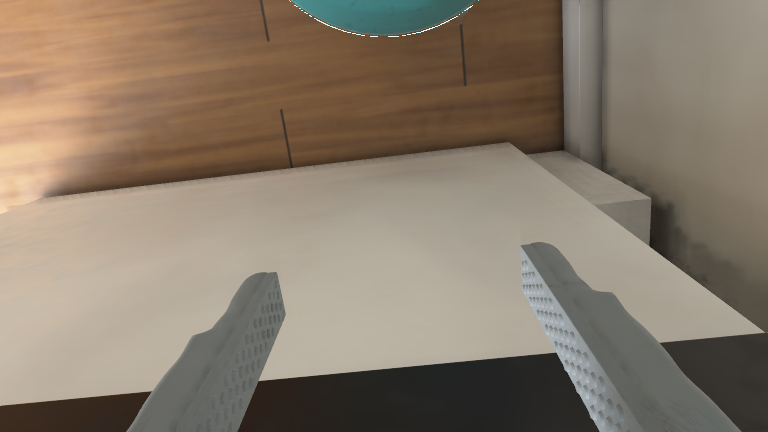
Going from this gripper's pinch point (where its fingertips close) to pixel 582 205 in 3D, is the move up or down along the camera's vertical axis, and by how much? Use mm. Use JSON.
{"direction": "up", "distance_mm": 34}

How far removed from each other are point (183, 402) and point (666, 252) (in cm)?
76.8

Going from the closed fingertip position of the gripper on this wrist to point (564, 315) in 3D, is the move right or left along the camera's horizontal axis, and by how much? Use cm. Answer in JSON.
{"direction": "right", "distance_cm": 3.8}

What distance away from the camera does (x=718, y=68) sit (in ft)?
1.83

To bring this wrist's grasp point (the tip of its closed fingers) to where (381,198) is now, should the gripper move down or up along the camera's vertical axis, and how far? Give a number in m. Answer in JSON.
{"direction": "up", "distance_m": 0.047}

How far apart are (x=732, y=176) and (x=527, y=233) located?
0.829ft

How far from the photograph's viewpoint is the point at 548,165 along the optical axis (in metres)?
0.90

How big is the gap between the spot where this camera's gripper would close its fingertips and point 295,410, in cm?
9.3

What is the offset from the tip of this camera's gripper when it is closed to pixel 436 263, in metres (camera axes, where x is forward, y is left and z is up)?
(0.307, -0.045, -0.024)

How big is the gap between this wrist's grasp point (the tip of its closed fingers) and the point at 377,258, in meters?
0.34

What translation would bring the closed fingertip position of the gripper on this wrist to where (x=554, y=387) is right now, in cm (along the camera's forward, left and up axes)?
(4.5, -6.8, -5.2)

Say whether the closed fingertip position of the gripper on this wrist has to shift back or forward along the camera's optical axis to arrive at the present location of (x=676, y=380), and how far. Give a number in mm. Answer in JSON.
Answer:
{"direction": "back", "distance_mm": 76}

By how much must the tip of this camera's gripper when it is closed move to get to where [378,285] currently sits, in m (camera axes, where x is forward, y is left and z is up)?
(0.277, 0.010, -0.041)

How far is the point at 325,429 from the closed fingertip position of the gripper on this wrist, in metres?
0.08

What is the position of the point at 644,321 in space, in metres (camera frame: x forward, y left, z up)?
(0.338, -0.178, -0.072)

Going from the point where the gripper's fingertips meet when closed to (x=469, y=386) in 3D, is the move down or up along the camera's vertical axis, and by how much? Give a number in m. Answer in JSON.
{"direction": "down", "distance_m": 0.054}

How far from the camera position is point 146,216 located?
31.11 inches

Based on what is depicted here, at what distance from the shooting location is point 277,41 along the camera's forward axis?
0.95m

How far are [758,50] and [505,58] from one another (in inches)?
19.71

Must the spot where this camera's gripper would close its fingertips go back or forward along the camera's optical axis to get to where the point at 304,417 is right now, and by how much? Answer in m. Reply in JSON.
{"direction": "forward", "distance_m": 0.046}
